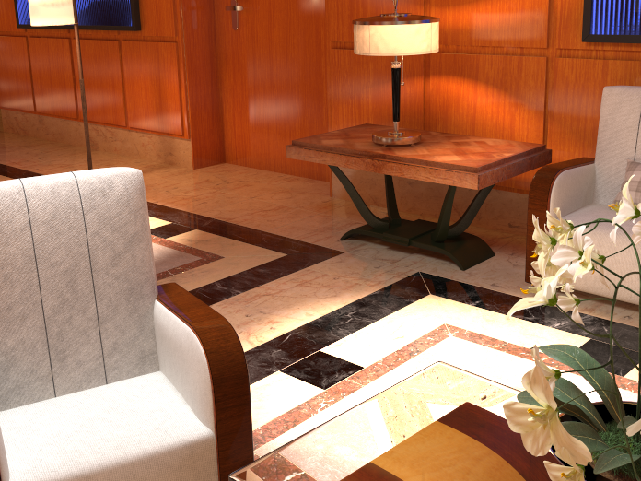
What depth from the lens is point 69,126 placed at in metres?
7.90

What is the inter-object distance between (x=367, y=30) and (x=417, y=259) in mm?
1250

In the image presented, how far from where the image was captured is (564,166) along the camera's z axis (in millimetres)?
3876

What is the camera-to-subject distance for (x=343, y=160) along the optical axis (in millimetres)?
4360

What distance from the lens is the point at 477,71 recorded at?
468 centimetres

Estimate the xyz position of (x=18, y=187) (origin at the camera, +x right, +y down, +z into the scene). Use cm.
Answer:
(-83, -15, 222)

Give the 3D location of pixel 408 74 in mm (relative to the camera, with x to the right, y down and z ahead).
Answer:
(543, -1027, 5004)

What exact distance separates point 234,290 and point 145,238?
170 cm

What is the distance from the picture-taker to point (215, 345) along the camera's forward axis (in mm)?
2136

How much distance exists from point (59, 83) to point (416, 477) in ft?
22.8

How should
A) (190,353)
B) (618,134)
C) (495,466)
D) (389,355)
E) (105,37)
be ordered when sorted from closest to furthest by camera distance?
1. (495,466)
2. (190,353)
3. (389,355)
4. (618,134)
5. (105,37)

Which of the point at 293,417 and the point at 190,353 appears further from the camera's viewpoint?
the point at 293,417

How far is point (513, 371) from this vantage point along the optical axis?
126 inches

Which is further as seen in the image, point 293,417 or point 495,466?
point 293,417

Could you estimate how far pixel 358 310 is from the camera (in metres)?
3.79

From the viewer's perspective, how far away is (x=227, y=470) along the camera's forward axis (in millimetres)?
2185

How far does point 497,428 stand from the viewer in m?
1.87

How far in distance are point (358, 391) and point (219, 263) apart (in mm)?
1633

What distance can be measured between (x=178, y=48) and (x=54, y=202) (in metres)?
4.47

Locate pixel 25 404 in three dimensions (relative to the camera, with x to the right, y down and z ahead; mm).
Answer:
(-818, 452, 2270)

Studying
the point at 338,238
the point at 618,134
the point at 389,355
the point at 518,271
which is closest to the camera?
the point at 389,355

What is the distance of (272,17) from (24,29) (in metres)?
3.16

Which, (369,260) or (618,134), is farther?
(369,260)
